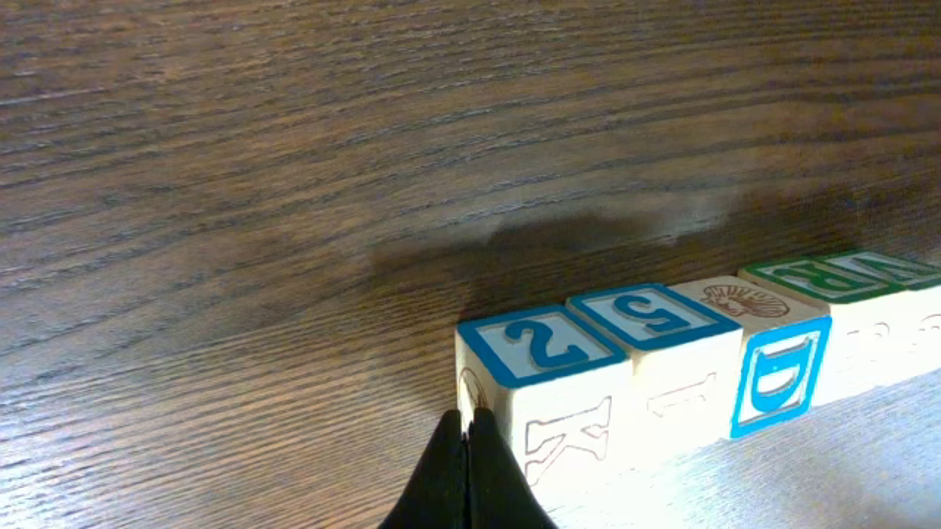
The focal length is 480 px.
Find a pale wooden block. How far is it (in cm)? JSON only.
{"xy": [681, 343], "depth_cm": 9.8}
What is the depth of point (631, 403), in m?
0.096
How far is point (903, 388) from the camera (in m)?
0.205
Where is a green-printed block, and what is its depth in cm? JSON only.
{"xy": [821, 279], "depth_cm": 13.3}
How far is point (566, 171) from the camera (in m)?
0.112
